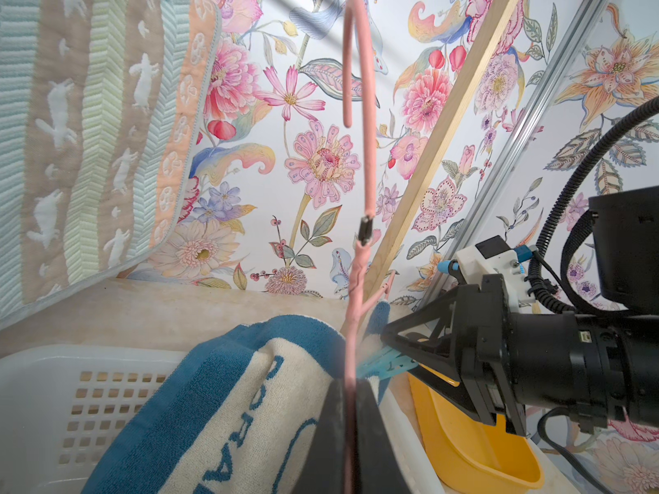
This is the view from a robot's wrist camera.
(1) What is the depth value of pixel (288, 434)? (Unit: inches) Return JSON.
Solution: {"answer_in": 9.4}
(2) From this vantage point, how far off is pixel (564, 358)? (Unit: inches) Return JSON.
Solution: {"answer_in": 5.7}
(3) For this image, is the camera closer to pixel (384, 55) or not, when compared with pixel (71, 399)? Return JSON.
Solution: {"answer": false}
(4) Based on this photo, what's the distance between pixel (166, 163) and pixel (564, 358)? (Unit: inches) Return JSON.
Solution: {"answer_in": 15.7}
(5) Quick one: how much further out is pixel (303, 218) than pixel (597, 253)? (Unit: inches) Return JSON.
Solution: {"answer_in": 16.9}
(6) For this image, is pixel (166, 163) less than 20 in away from the camera? Return JSON.
Solution: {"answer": true}
(7) What's the as-the-crow-flies distance from pixel (384, 55) to pixel (71, 399)? (Unit: inches) Return JSON.
Solution: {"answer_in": 23.2}
(8) what's the real distance pixel (303, 218) to pixel (597, 253)
(Unit: inches) Return JSON.
Solution: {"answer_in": 18.7}
